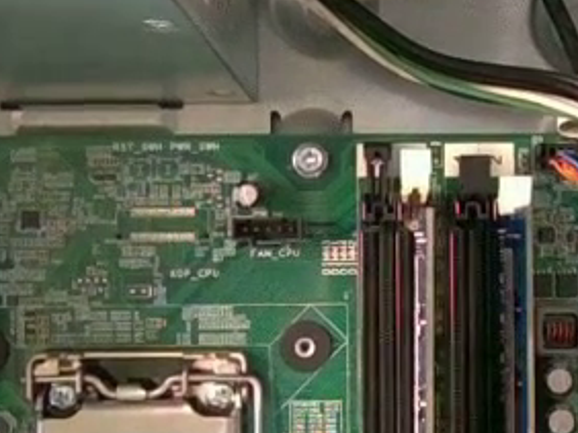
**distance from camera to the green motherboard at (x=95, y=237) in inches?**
7.7

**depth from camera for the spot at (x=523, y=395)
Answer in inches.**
6.6

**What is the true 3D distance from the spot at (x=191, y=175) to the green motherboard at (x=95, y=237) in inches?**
1.0

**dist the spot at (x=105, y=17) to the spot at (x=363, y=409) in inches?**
4.0

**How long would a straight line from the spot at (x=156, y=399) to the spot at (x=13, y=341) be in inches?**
1.4

